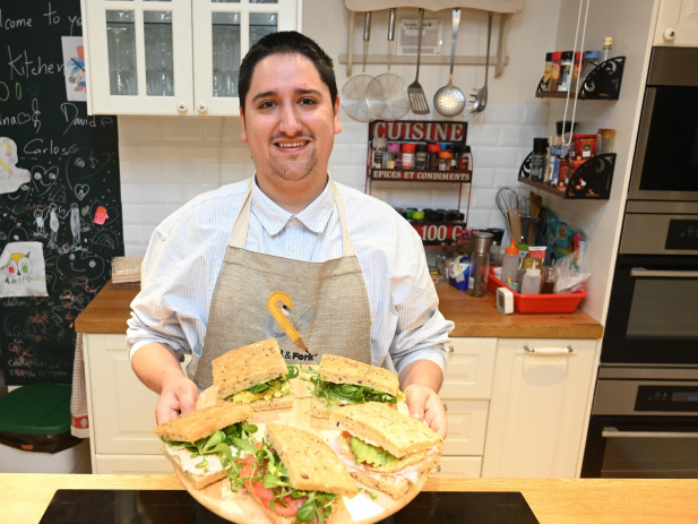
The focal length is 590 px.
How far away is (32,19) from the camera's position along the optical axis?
272 centimetres

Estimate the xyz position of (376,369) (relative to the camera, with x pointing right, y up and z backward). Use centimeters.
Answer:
(6, -26, -143)

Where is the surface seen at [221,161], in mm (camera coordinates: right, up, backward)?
(-645, 507, -2955)

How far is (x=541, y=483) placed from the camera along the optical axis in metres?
1.39

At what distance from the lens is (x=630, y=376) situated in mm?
2604

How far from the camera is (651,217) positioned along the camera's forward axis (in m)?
2.44

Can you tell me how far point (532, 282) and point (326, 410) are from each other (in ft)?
4.94

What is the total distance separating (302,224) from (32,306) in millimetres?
2134

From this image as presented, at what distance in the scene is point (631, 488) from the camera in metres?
1.40

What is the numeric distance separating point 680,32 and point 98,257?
2.77 metres

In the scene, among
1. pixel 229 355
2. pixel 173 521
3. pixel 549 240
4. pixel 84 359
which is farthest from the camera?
pixel 549 240

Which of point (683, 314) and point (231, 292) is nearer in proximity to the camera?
point (231, 292)

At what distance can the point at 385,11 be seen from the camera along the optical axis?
110 inches

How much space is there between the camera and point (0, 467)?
2707 millimetres

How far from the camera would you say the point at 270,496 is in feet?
3.49

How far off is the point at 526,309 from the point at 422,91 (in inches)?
44.8

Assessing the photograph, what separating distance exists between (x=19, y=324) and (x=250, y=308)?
2.12m

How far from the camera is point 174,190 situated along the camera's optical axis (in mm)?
2968

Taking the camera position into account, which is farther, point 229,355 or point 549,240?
point 549,240

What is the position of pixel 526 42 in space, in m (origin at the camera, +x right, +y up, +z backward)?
(0.86, 1.07, -2.91)

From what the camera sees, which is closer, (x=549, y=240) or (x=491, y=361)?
(x=491, y=361)

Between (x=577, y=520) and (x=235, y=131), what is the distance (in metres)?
2.29

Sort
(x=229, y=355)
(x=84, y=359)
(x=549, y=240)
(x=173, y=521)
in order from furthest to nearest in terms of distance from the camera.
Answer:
(x=549, y=240), (x=84, y=359), (x=229, y=355), (x=173, y=521)
